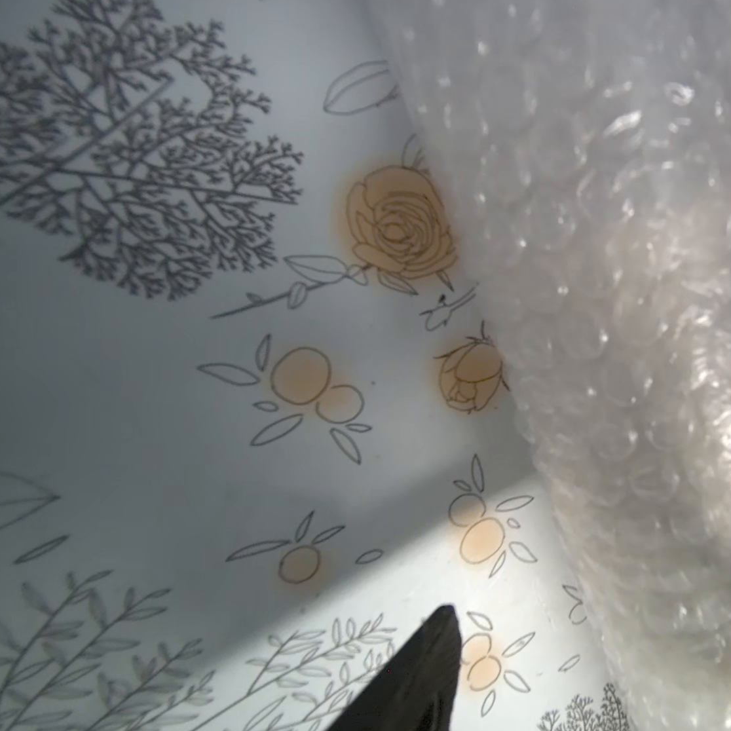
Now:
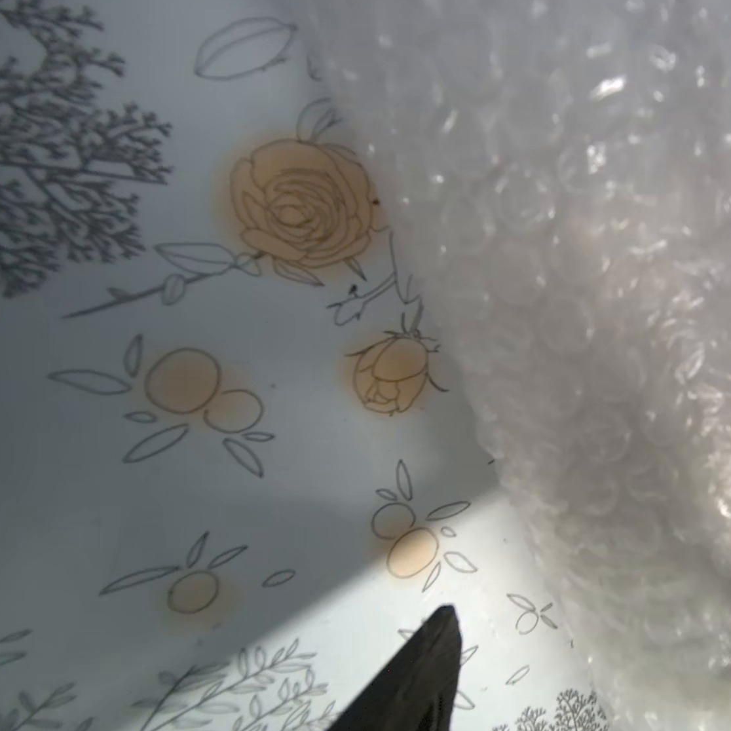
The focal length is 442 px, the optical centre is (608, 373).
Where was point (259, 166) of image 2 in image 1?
[370, 188]
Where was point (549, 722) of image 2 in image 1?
[595, 711]
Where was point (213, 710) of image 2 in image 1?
[310, 673]
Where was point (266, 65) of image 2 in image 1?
[380, 101]
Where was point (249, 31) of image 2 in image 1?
[367, 73]
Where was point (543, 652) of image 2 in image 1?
[591, 643]
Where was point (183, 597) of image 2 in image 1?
[291, 568]
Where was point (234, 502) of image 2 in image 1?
[336, 486]
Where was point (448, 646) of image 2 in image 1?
on the gripper
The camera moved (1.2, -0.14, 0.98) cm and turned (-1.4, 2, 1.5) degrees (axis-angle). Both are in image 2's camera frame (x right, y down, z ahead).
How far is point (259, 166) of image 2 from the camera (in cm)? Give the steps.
Match in image 1: (370, 188)
Lens distortion: small, but non-square pixels can throw off triangulation
Depth: about 9.5 cm
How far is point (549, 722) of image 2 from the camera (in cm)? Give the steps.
Match in image 1: (595, 711)
Lens distortion: small, but non-square pixels can throw off triangulation
Depth: about 14.0 cm
